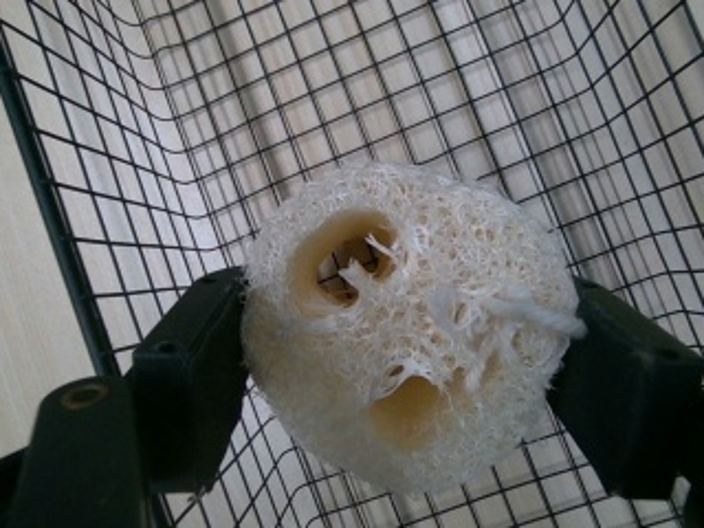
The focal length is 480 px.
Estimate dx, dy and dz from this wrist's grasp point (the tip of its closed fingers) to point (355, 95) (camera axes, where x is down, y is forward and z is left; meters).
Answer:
(-0.068, 0.061, 0.006)

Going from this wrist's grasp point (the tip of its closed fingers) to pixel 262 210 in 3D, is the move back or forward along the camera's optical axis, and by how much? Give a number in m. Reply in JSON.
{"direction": "forward", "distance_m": 0.065}

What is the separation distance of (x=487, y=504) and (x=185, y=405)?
0.14 meters

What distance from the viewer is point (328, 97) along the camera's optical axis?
17.5 cm

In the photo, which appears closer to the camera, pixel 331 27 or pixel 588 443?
pixel 588 443

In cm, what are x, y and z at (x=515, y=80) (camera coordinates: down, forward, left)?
(-6.5, 16.8, -5.7)

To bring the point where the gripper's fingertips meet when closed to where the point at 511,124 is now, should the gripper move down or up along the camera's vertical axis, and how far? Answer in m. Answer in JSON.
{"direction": "up", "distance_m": 0.055}

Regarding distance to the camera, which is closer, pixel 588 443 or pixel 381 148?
pixel 588 443

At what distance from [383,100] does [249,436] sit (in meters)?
0.13

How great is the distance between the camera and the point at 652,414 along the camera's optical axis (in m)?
0.07

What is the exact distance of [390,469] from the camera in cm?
8.3

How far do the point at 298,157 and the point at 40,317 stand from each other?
12.1cm

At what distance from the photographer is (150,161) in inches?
7.14

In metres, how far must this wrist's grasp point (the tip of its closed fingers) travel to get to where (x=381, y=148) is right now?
0.08

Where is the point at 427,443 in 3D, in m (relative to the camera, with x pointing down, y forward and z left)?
(0.031, 0.082, -0.013)

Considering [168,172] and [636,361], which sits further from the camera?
[168,172]

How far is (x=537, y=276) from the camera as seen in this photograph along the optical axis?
0.08 meters

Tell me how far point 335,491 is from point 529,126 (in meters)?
0.15

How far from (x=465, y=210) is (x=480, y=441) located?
0.04m

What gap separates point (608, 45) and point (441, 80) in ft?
0.19

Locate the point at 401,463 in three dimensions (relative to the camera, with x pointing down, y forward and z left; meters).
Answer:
(0.034, 0.082, -0.009)

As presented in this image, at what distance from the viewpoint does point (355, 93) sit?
174 millimetres

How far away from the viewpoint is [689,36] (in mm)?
160

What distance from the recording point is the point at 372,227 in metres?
0.09

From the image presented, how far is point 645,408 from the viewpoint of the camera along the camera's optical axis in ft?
0.22
